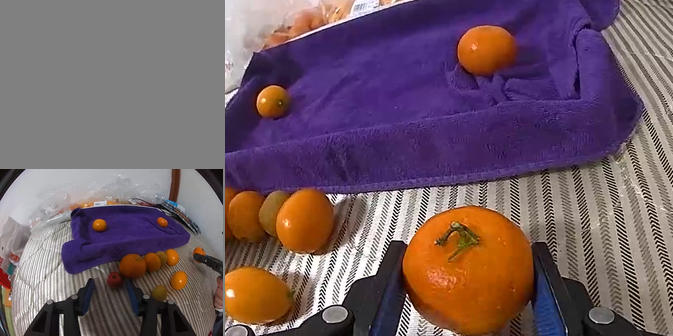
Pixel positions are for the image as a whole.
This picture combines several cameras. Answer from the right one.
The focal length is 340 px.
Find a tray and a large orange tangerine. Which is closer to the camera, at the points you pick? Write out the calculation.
Tray: pixel (406, 131), depth ≈ 16.0 cm
Large orange tangerine: pixel (469, 267), depth ≈ 9.2 cm
Compare the depths: 9.2 < 16.0
Answer: large orange tangerine
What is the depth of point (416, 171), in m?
0.173
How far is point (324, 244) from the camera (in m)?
0.171
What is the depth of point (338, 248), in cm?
16.7
